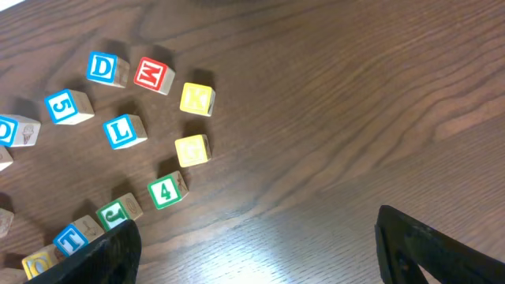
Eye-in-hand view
Question: To get the tool pointing straight at the cube located at (155,75), which way do I go and by how much?
a) 10 cm to the left; 2 cm up b) 10 cm to the right; 2 cm down c) 10 cm to the right; 2 cm up d) 10 cm to the left; 2 cm down
Answer: a)

Question: find the forward offset of the cube located at (155,75) from the fingertips along the gripper's pointing direction
a) 21 cm b) 13 cm c) 9 cm d) 31 cm
Answer: a)

Question: Estimate the straight-line distance from the gripper tips to the wooden block located at (192,146).
a) 13 cm b) 45 cm c) 30 cm d) 19 cm
Answer: d)

